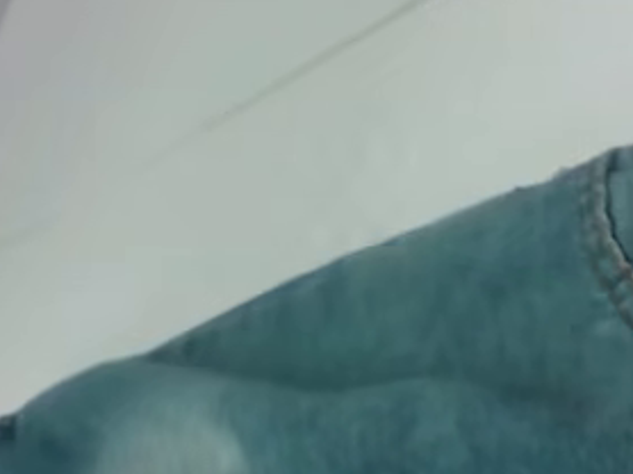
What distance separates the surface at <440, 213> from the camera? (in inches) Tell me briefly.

Roughly 17.9 inches from the viewpoint.

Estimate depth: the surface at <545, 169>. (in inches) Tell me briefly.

It's 16.6 inches away.

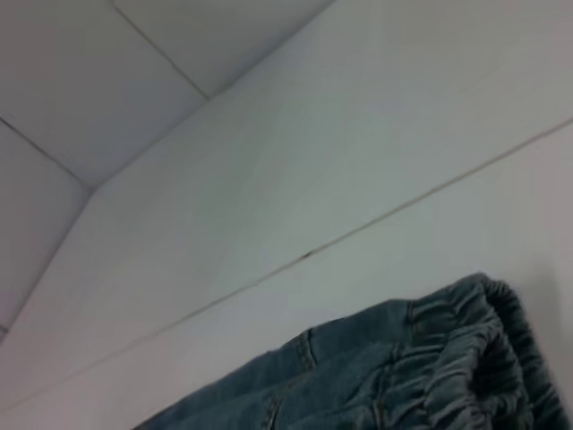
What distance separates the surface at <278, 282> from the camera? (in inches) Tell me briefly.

Roughly 17.2 inches from the viewpoint.

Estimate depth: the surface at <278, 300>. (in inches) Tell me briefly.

It's 16.6 inches away.

